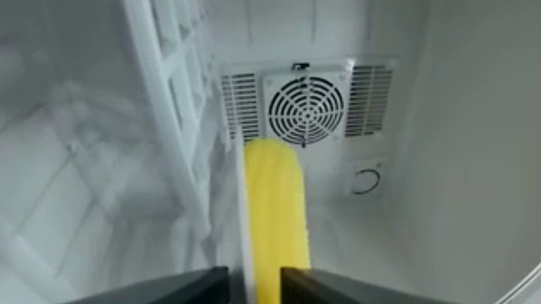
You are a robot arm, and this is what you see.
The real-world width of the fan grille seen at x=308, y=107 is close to three inches.
